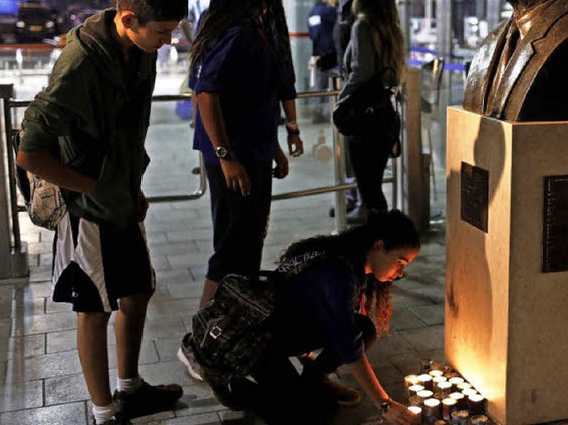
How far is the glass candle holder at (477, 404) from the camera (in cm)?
317.6
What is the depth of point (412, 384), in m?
3.359
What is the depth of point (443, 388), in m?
3.258
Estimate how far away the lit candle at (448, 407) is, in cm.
314.5
